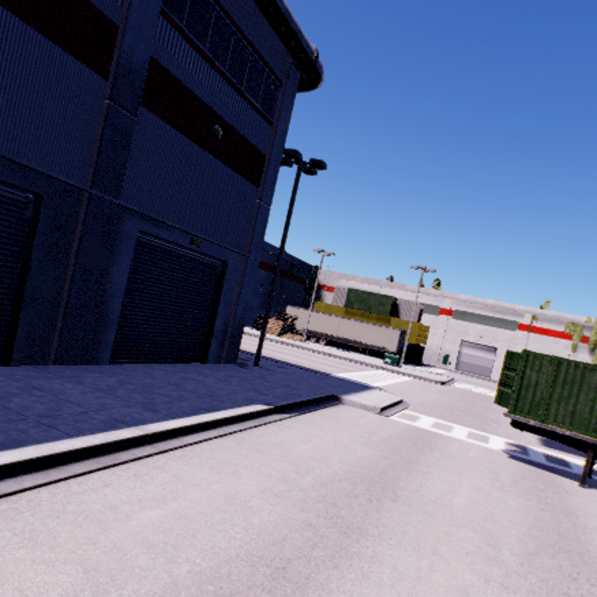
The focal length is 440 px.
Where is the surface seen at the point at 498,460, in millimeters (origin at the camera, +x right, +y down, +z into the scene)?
(6407, 5195, 13092)

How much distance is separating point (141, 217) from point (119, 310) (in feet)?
9.93

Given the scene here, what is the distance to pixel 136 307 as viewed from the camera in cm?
1549

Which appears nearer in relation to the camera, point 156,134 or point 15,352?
point 15,352

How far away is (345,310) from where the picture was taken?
58.3m

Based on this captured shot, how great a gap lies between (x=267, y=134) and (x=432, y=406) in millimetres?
15261

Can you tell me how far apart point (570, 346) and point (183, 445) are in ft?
198

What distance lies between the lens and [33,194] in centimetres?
1205

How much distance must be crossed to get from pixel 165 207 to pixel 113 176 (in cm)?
236

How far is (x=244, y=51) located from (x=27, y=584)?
1828cm

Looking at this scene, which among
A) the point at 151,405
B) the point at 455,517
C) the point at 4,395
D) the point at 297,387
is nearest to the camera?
the point at 455,517

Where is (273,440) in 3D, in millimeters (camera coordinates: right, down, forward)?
(-591, 3499, 10450)

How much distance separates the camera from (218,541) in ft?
18.3

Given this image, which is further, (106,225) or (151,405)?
(106,225)

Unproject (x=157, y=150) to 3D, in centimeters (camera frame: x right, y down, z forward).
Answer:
(-441, -462, 1477)

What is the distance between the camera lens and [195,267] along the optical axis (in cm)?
1776

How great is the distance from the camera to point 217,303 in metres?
19.0

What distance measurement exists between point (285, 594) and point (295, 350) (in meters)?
32.6

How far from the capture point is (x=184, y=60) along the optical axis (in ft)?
49.7

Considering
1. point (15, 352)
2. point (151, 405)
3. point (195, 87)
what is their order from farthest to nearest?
point (195, 87) → point (15, 352) → point (151, 405)

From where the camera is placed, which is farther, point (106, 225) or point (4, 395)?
point (106, 225)

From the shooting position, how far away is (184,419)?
983 cm

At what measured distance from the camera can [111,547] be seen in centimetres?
508
